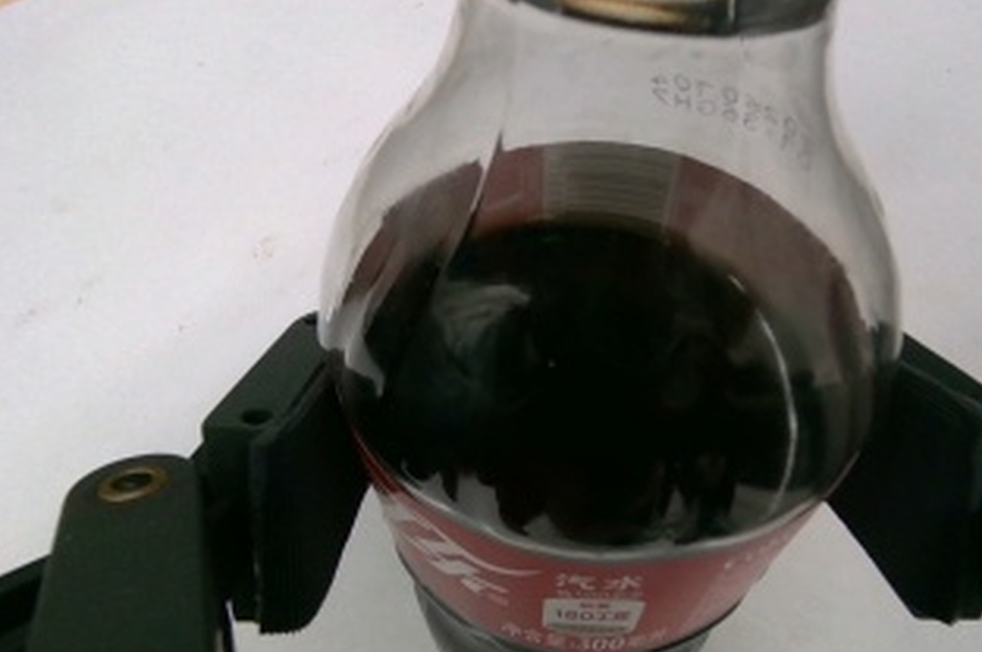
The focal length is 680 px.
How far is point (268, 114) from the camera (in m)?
0.28
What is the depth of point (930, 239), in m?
0.24
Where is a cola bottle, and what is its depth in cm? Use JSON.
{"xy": [613, 336], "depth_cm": 6.5}
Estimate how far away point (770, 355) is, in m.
0.07
